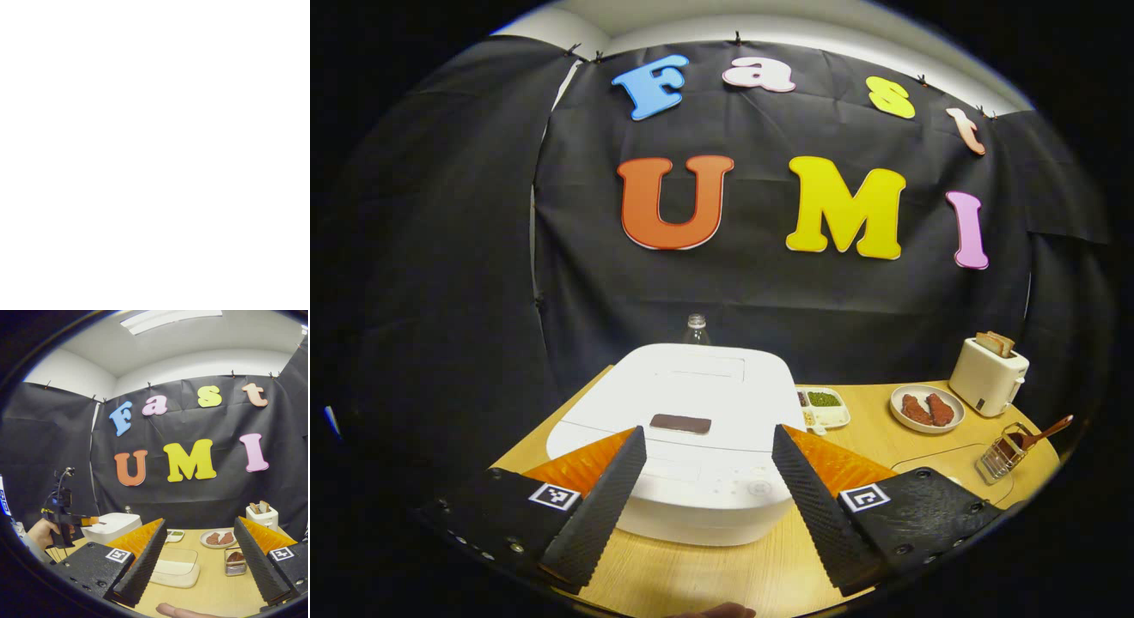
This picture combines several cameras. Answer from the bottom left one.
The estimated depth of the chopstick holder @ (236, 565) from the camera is 255 mm.
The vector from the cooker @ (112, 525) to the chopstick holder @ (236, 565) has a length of 501 mm.
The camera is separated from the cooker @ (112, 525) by 523 mm.
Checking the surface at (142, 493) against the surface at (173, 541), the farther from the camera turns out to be the surface at (142, 493).
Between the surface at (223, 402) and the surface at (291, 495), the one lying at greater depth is the surface at (223, 402).
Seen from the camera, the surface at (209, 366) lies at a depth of 1156 mm.
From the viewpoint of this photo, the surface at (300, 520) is 492 mm away.
